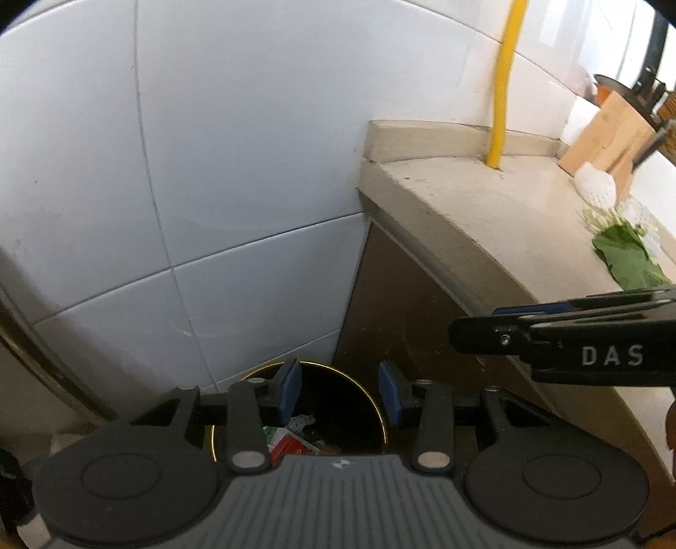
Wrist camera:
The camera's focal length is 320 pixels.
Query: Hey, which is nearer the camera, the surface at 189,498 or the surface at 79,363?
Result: the surface at 189,498
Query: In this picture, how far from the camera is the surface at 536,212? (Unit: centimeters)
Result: ~29.7 centimetres
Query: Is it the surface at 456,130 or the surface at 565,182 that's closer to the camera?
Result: the surface at 456,130
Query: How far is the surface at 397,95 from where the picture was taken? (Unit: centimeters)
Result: ~26.2 centimetres
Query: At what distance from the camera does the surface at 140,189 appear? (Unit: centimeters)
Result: ~19.3 centimetres
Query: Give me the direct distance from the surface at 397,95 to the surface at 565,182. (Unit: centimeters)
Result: ~37.6 centimetres
